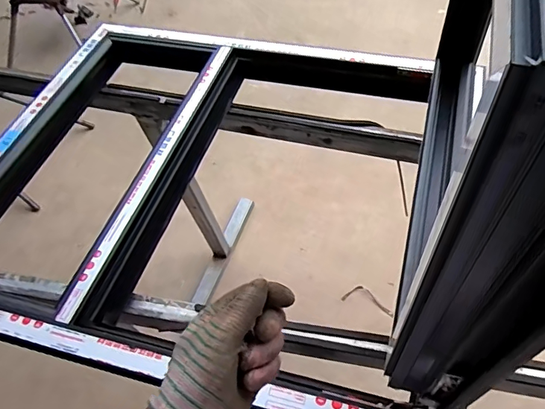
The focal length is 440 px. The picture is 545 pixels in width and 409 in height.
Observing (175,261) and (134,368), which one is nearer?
(134,368)

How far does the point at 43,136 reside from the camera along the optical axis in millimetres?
935

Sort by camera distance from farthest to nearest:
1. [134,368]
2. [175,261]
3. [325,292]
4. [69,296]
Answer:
[175,261]
[325,292]
[69,296]
[134,368]

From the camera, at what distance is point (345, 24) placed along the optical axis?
238.6 cm

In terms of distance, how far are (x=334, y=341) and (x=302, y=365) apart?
45.5 centimetres

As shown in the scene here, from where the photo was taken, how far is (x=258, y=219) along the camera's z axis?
1.800m

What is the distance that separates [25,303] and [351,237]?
1.233 meters

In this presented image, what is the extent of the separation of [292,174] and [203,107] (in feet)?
3.460

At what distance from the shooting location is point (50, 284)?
78.6 centimetres

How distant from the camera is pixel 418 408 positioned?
0.509 metres

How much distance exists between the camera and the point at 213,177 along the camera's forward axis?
1872 millimetres

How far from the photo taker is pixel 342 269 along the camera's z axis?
1667 mm

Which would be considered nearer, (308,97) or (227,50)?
(227,50)

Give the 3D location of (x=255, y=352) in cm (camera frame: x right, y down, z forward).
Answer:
(-1.2, 12.7, 38.6)

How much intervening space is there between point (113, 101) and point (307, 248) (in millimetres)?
939

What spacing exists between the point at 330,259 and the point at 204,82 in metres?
0.975

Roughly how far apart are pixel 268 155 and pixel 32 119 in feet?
3.753

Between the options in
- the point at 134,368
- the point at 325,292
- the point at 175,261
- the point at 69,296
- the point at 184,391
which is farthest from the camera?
the point at 175,261

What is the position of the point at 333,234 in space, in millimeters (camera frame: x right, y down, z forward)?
(250, 118, 1755)

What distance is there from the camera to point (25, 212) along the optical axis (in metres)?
1.981

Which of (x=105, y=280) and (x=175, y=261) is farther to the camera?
(x=175, y=261)

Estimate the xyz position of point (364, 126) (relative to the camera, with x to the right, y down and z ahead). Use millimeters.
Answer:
(192, -160, 886)

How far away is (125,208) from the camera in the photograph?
0.760 meters
